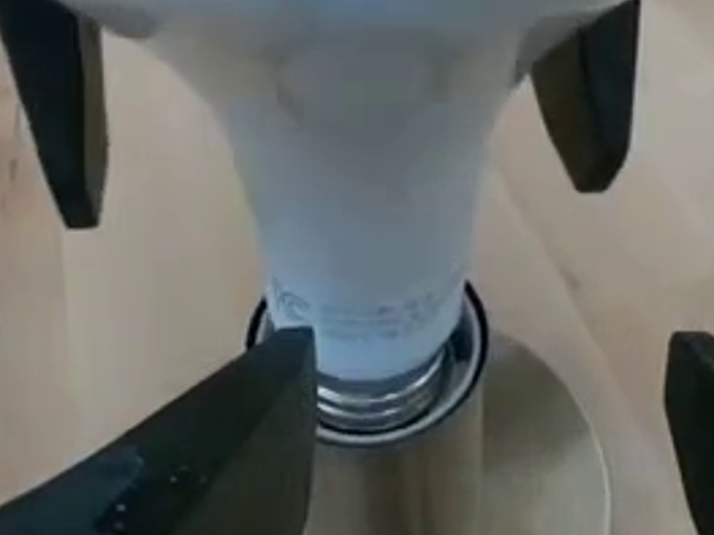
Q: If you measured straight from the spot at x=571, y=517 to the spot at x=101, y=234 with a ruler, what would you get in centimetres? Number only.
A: 15.7
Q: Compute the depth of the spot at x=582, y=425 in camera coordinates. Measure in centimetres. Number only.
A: 21.9
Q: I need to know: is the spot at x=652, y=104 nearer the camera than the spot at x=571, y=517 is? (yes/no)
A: no
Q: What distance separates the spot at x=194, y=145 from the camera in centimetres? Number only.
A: 28.9
